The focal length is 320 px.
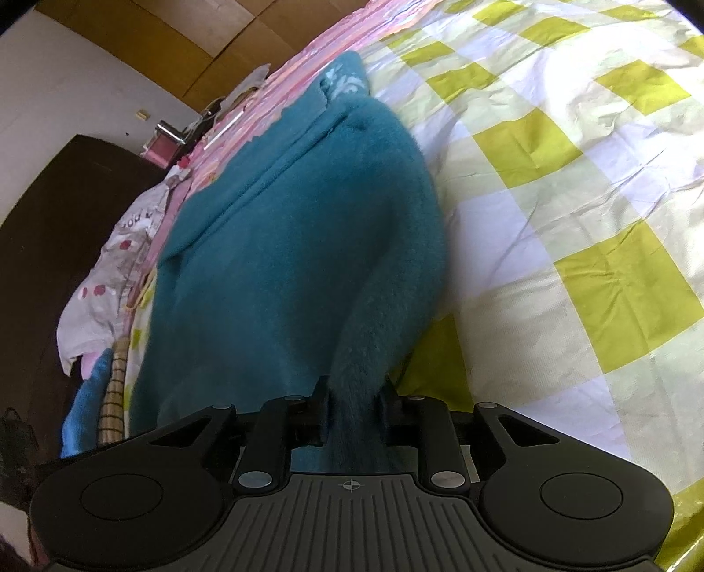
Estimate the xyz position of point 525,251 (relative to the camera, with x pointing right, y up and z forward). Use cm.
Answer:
(8.3, 2.5, 14.1)

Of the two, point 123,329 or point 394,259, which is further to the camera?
point 123,329

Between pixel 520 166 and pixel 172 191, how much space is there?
3.308 feet

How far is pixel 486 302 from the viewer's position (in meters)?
0.145

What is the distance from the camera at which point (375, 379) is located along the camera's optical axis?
11.6 cm

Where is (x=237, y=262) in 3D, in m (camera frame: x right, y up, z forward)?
(-0.108, 0.039, 0.296)

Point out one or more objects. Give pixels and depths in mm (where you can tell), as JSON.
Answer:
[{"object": "checked sheet", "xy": [572, 198], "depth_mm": 133}, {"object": "tan striped garment", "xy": [113, 395], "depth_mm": 465}, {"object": "dark headboard", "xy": [53, 210]}]

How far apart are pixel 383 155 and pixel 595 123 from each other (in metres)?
0.144

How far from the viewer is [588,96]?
0.138 m

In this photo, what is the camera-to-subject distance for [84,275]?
0.871 m

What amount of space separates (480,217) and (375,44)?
463 mm

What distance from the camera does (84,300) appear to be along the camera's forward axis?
60.0 centimetres

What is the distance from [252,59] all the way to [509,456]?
242.0cm

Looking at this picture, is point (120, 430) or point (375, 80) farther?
point (120, 430)

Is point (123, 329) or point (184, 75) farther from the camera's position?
point (184, 75)

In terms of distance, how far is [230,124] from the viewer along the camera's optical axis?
99.5 cm

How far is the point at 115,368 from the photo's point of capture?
1.651 feet

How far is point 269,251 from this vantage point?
266mm
